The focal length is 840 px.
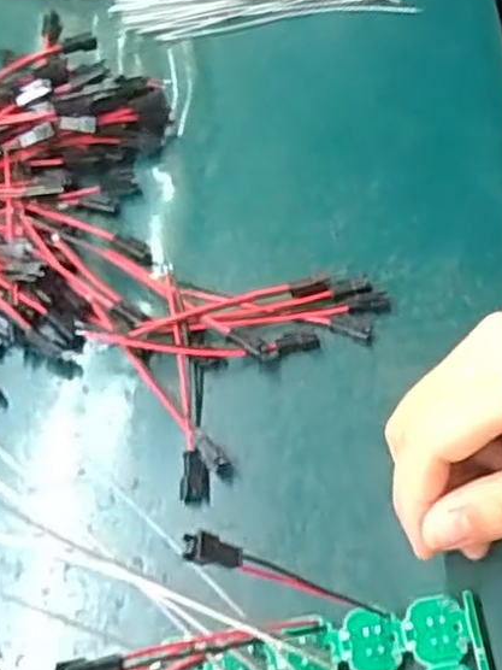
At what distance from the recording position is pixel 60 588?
330 millimetres

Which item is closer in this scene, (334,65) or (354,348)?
(354,348)

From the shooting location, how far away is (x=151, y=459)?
348mm

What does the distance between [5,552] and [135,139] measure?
0.205 meters

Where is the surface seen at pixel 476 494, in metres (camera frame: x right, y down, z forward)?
(0.073, 0.052, 0.273)

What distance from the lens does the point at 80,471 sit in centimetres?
35.1

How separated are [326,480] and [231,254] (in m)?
0.117

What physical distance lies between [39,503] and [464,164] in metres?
0.243

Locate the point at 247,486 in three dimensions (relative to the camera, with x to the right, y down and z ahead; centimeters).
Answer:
(-0.1, 5.9, 33.7)

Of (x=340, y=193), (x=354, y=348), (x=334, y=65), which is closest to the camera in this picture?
(x=354, y=348)

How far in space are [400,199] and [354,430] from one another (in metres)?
0.118

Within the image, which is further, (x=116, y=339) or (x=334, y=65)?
(x=334, y=65)

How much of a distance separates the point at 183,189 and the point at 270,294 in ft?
0.270

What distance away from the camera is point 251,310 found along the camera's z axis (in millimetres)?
368

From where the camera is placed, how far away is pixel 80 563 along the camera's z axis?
334 mm

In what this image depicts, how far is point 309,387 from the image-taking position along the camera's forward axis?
353 millimetres

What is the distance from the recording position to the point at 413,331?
0.357 meters

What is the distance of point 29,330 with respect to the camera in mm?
370

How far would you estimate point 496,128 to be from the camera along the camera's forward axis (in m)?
0.398

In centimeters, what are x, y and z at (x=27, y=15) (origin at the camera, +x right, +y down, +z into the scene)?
(-13.5, -19.3, 50.5)

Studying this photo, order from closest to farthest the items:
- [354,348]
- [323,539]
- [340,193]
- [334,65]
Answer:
[323,539], [354,348], [340,193], [334,65]

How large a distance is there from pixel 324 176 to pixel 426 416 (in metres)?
0.165

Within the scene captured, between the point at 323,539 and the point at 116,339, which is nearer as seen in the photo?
the point at 323,539
